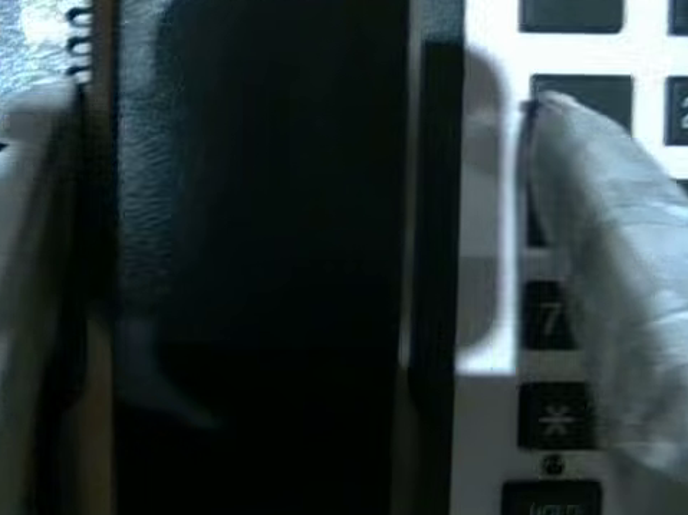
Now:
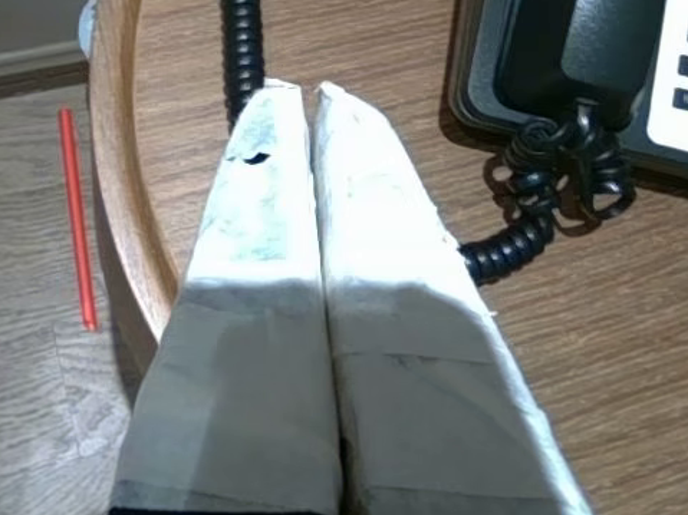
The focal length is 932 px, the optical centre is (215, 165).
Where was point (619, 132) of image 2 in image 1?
out of view
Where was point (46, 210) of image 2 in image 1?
out of view
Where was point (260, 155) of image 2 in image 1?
moved
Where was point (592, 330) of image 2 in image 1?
out of view
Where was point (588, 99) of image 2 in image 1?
out of view
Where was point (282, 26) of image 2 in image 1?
out of view
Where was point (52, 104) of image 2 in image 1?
out of view
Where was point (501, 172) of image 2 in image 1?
out of view
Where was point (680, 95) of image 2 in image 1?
out of view
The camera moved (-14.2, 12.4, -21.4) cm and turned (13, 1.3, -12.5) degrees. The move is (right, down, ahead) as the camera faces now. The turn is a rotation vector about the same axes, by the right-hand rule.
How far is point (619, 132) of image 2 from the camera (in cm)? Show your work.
In image 1: out of view, so can't triangulate
Estimated depth ≈ 33.1 cm
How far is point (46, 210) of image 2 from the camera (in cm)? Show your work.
In image 1: out of view, so can't triangulate
Estimated depth ≈ 96.0 cm
